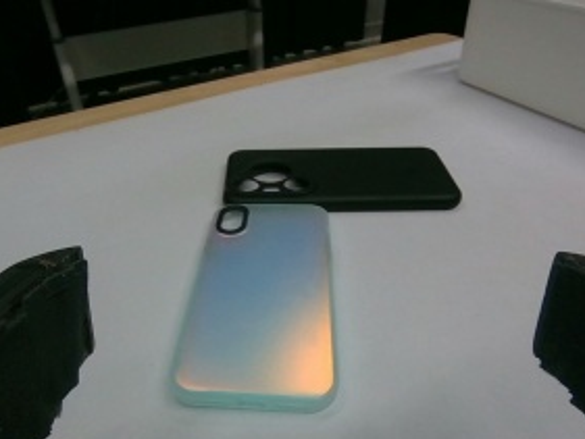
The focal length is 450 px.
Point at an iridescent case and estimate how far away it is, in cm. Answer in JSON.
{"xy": [252, 363], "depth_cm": 20.4}
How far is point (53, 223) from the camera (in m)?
0.303
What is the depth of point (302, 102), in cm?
46.1
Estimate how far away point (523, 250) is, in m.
0.275
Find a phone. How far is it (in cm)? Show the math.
Pixel: (369, 179)
Opposite edges: (225, 179), (452, 179)
Size in pixels = 452 - 225 = 227 px
Actual size ≈ 16.1 cm
Distance from the camera = focal length * actual size / size in pixels = 450 * 16.1 / 227 = 31.9 cm
